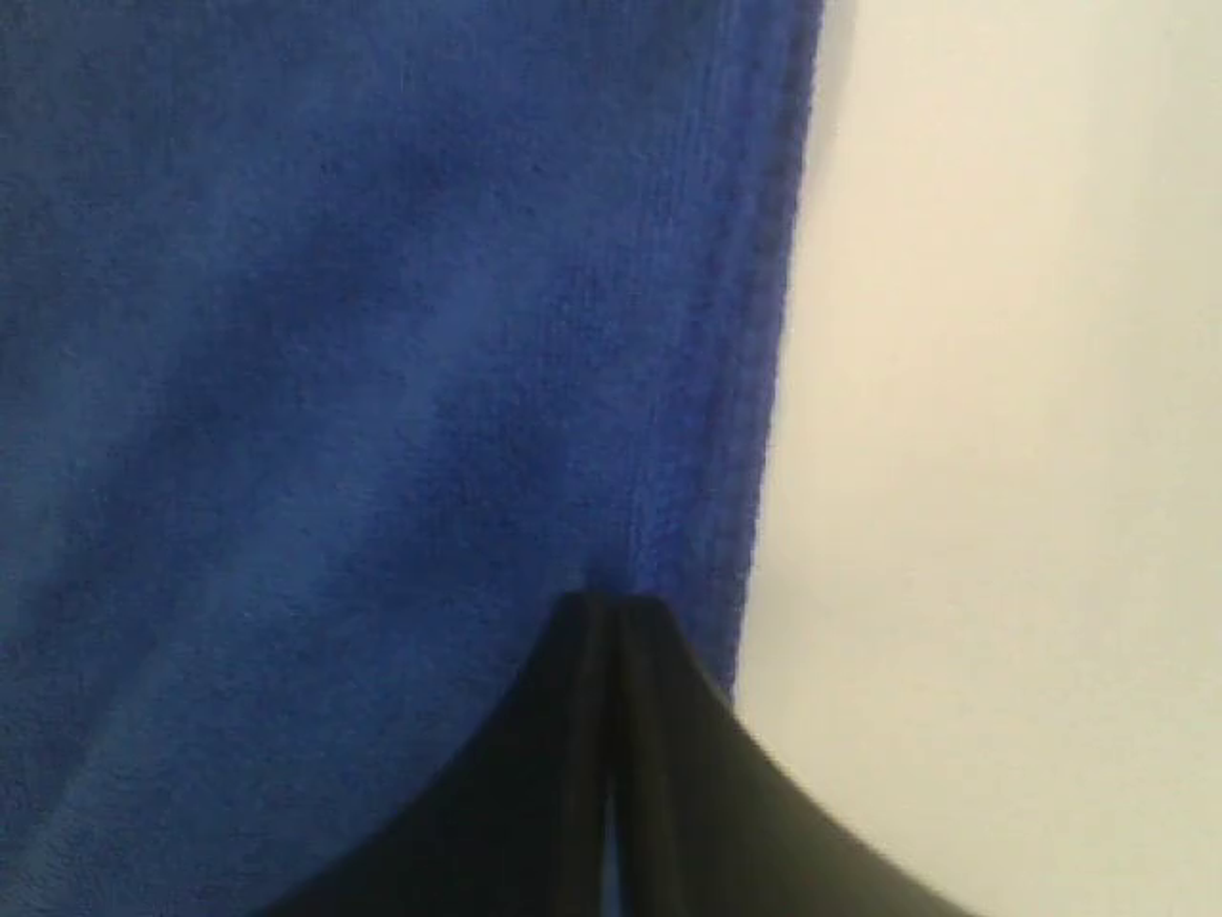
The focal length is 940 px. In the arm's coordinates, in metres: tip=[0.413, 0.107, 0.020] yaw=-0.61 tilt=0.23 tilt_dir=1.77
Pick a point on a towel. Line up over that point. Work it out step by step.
Towel: pixel (392, 295)
Where the gripper would land: (620, 623)
Offset right in the picture ~ -0.033 m
Offset up in the picture ~ 0.045 m
Picture right, in the arm's axes = (cos(yaw), sin(yaw)) = (cos(-0.61), sin(-0.61)) = (0.820, -0.573)
Picture up, in the arm's axes = (-sin(yaw), cos(yaw)) = (0.573, 0.820)
Move = offset right * picture right + offset up * picture up = -0.033 * (0.820, -0.573) + 0.045 * (0.573, 0.820) = (-0.001, 0.056) m
New position = tip + move = (0.413, 0.107) + (-0.001, 0.056) = (0.412, 0.163) m
Distance to move = sqrt((-0.001)**2 + 0.056**2) = 0.056 m
Already lined up (within 0.02 m)? 0.056 >= 0.02, so no
